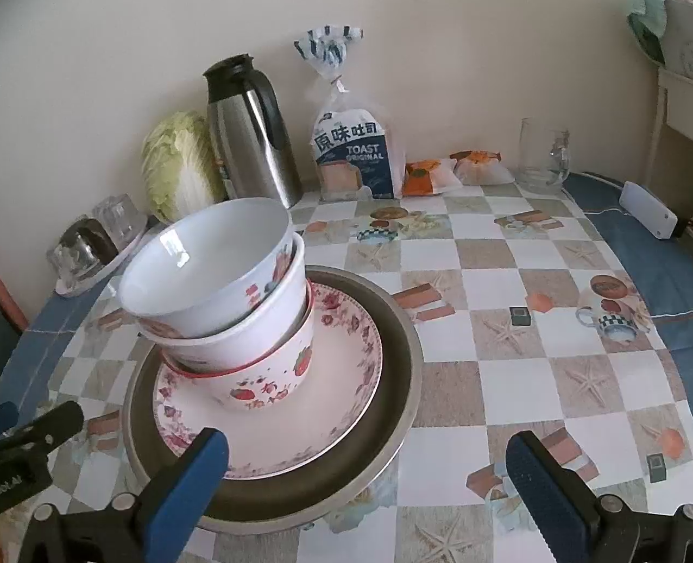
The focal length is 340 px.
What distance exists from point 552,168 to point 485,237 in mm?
211

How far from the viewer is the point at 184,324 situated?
5.88 inches

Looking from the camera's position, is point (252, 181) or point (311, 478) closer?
point (311, 478)

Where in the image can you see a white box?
(648, 208)

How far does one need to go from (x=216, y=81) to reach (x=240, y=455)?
19.59 inches

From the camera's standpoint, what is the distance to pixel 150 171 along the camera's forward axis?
1.598 feet

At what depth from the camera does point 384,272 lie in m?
0.375

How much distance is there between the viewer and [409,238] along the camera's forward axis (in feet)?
1.375

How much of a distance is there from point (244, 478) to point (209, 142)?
0.538 meters

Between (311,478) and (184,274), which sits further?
(184,274)

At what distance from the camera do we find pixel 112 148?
594mm

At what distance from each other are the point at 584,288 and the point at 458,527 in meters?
0.285

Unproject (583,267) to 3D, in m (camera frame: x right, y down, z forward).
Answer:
(0.281, -0.028, 0.327)

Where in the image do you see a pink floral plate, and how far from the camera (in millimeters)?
(320, 412), 220 millimeters

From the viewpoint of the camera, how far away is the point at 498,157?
1.691ft

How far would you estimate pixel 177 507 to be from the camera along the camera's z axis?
0.063 meters

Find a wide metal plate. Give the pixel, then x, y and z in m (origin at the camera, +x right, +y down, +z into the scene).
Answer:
[403,363], at (0.038, 0.054, 0.212)

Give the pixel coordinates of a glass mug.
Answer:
(542, 157)

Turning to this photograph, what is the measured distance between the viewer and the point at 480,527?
15.9 cm

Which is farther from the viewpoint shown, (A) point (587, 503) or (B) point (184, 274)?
(B) point (184, 274)

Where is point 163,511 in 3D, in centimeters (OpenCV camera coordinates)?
(-4.6, 5.2, 5.7)
